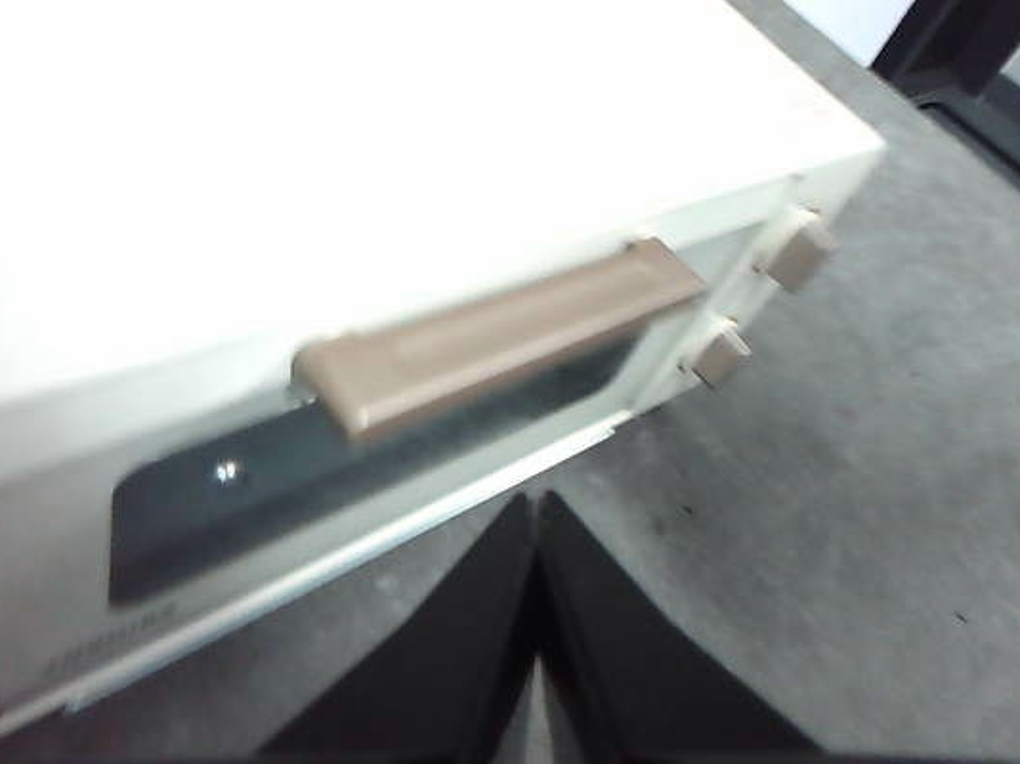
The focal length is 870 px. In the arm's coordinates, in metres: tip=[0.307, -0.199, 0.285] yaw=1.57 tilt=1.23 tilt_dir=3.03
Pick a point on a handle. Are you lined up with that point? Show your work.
Handle: at (381, 381)
Where the gripper would land, going straight down: (455, 689)
Error right in the picture: about -0.023 m
Error up in the picture: about 0.076 m
Picture right, in the arm's axes = (cos(yaw), sin(yaw)) = (cos(1.57), sin(1.57)) = (0.001, 1.000)
Picture up, in the arm's axes = (-sin(yaw), cos(yaw)) = (-1.000, 0.001)
Move = error right * picture right + error up * picture up = -0.023 * (0.001, 1.000) + 0.076 * (-1.000, 0.001) = (-0.076, -0.023) m
Goal = tip + move = (0.307, -0.199) + (-0.076, -0.023) = (0.231, -0.222) m
Length of the move = sqrt((-0.076)^2 + (-0.023)^2) = 0.079 m
Lined up (within 0.02 m)? 0.079 >= 0.02, so no
